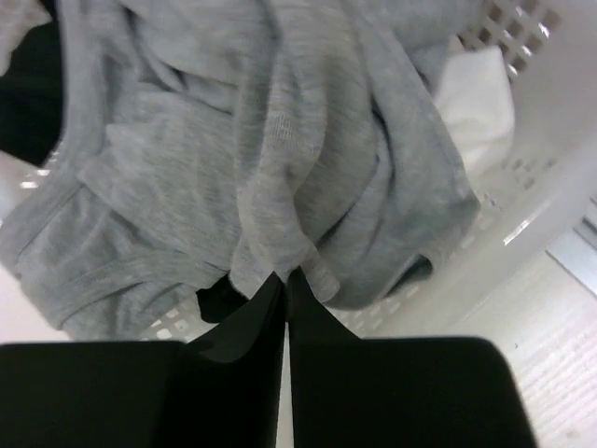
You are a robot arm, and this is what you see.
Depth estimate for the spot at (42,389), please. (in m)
0.031
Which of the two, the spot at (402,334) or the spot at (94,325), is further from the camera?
spot at (402,334)
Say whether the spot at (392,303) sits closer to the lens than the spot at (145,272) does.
nope
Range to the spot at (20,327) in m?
0.356
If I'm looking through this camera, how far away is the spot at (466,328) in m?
0.232
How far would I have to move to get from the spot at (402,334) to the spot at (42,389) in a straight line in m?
0.233
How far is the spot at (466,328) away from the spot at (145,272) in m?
0.196
